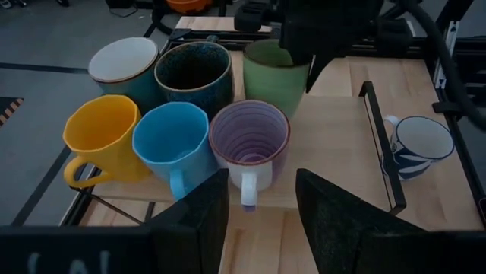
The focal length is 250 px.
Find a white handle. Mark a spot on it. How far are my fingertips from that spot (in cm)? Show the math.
Where the fingertips would meet: at (267, 182), depth ~ 11.0 cm
White handle: at (249, 189), depth ~ 24.2 cm
Ahead = object depth - fingertip depth = 24.2 - 11.0 = 13.2 cm
Right of the fingertips ~ -0.6 cm
Down from the fingertips ~ 3.0 cm
Total distance = sqrt(ahead**2 + right**2 + down**2) = sqrt(13.2**2 + (-0.6)**2 + 3.0**2) = 13.5 cm
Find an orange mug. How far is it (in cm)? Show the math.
Location: (100, 137)
Opposite edges: (97, 98), (107, 180)
Size in the image = sqrt((107 - 97)**2 + (180 - 98)**2) = 83 px
True size ~ 10.8 cm
Distance from the camera = focal length * true size / size in the image = 250 * 10.8 / 83 = 32.5 cm
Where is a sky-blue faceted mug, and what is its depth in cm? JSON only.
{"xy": [171, 144], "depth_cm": 32.7}
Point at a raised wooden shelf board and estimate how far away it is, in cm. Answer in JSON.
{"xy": [333, 130], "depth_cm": 37.4}
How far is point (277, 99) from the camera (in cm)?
31.6
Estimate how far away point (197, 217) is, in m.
0.06
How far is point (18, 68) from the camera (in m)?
2.21
